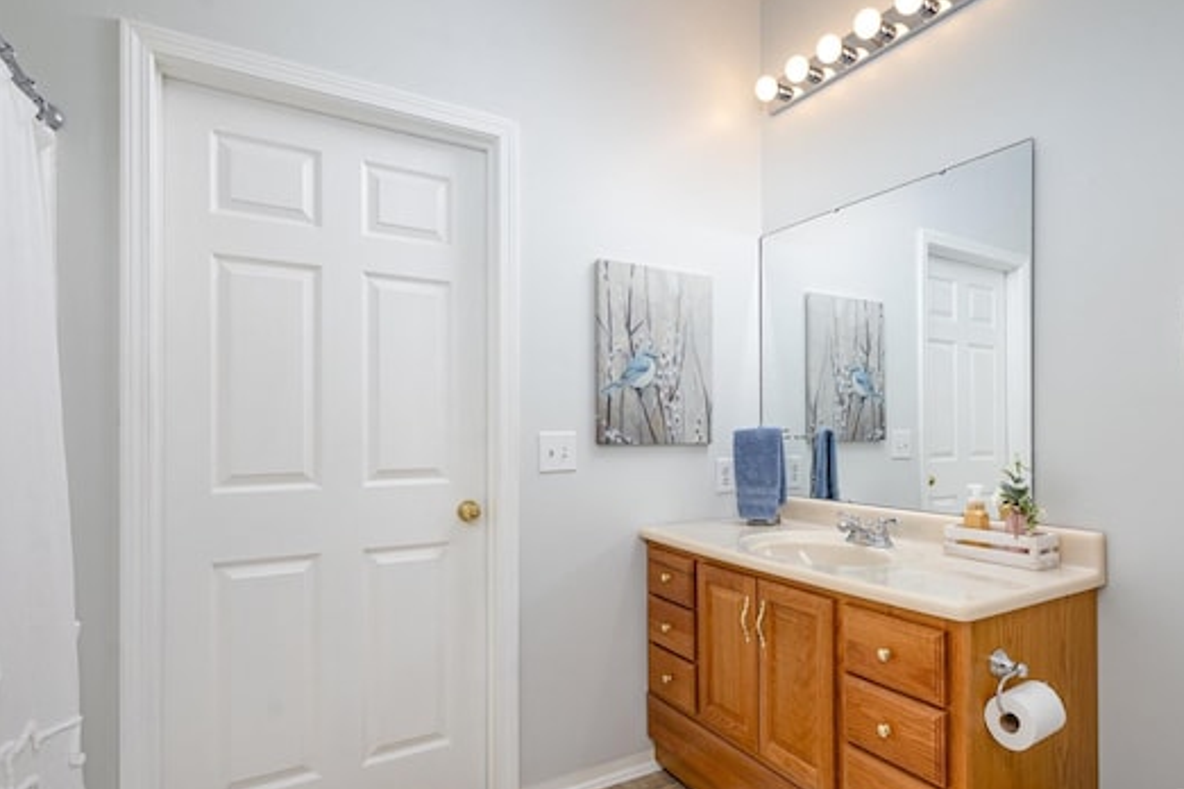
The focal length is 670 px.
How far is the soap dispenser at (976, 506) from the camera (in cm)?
170.3
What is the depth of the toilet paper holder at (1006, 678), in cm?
127.7
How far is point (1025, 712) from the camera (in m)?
1.22
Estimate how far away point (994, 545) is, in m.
1.58
